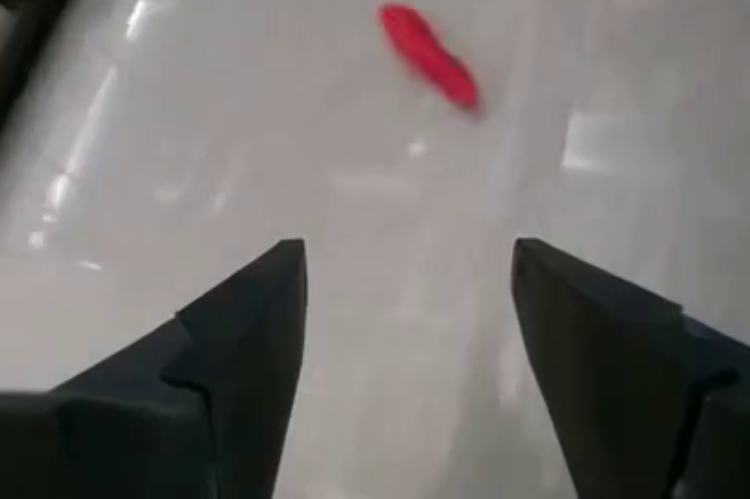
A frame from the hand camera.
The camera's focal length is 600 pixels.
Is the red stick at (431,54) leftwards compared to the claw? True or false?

false

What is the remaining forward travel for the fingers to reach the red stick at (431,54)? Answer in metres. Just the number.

0.123

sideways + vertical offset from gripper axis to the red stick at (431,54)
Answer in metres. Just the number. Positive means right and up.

[0.015, 0.020]

